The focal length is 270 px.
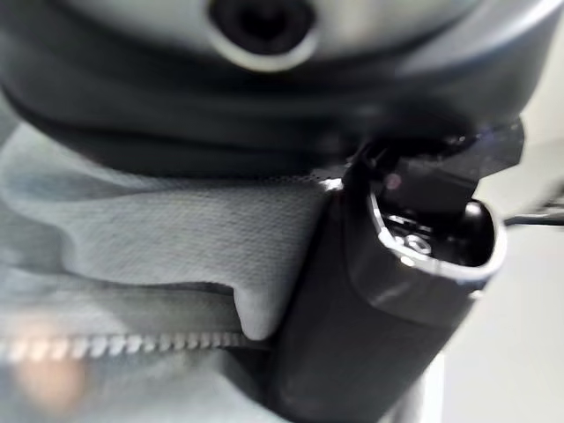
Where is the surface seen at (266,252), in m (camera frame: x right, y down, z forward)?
(-0.007, 0.008, 0.066)

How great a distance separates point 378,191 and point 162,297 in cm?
6.5

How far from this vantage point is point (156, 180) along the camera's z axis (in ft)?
0.214

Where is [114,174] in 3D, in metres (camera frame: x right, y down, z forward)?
(-0.044, -0.011, 0.065)

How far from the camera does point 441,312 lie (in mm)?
59

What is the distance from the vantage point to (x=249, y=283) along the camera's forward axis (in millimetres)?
67

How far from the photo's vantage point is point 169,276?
65mm

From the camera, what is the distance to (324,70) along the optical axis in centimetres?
4.9

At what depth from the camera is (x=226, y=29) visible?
1.75 inches

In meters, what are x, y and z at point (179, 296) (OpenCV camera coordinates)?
(-0.033, 0.021, 0.076)

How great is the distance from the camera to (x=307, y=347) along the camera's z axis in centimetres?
7.2

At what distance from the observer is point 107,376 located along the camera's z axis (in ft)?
0.249

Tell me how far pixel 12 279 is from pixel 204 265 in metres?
0.056

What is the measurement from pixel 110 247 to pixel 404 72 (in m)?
0.075

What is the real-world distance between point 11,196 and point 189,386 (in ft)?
0.222

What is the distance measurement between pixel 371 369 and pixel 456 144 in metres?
0.060

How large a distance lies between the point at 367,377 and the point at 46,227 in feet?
0.304

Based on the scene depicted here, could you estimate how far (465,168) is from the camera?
60mm

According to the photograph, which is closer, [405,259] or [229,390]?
[405,259]

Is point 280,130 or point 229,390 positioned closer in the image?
point 280,130
